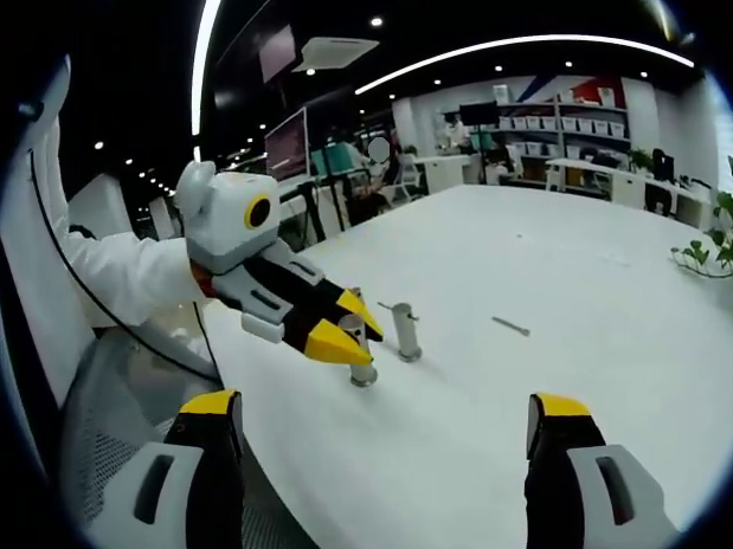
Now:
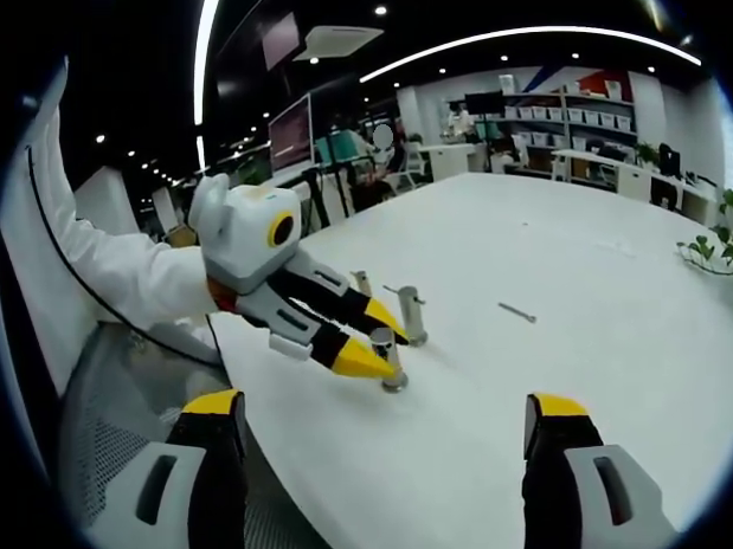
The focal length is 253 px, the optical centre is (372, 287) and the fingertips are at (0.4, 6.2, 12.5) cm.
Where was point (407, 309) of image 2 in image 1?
[401, 325]
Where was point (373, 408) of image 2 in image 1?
[368, 419]
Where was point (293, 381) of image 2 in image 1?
[286, 390]
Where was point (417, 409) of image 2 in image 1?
[413, 421]
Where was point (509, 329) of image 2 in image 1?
[503, 341]
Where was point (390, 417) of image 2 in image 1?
[385, 427]
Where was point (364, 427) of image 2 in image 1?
[360, 436]
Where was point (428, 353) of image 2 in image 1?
[422, 367]
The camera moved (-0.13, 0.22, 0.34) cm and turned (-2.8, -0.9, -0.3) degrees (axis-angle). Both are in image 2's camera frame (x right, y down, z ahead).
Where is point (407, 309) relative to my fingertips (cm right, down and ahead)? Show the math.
In image 1: (401, 325)
Lens distortion: small
With the camera's turn undone = (401, 325) rotated by (2.8, 0.9, 0.3) degrees = (405, 313)
Parallax in y = 313 − 309 = 4 px, too small to triangulate
Depth by eye ≈ 23.9 cm
Right of the camera = (x − centre x) × depth / focal length = (407 − 372) × 23.9 / 253 = 3.3 cm
Down from the camera = (y − centre y) × depth / focal length = (309 − 287) × 23.9 / 253 = 2.1 cm
From the fingertips = (right, down, depth) − fingertips = (3.3, 2.1, 23.9) − (0.4, 6.2, 12.5) = (2.9, -4.1, 11.4) cm
Is that point where the fingertips would close? no
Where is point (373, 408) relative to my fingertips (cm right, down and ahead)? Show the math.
In image 1: (368, 419)
Lens distortion: small
With the camera's turn undone = (368, 419) rotated by (2.8, 0.9, 0.3) degrees = (371, 404)
Parallax in y = 404 − 408 = -4 px, too small to triangulate
Depth by eye ≈ 20.8 cm
Right of the camera ≈ 0.1 cm
Down from the camera ≈ 10.9 cm
From the fingertips = (right, down, depth) − fingertips = (0.1, 10.9, 20.8) − (0.4, 6.2, 12.5) = (-0.3, 4.7, 8.3) cm
Is that point where the fingertips would close? no
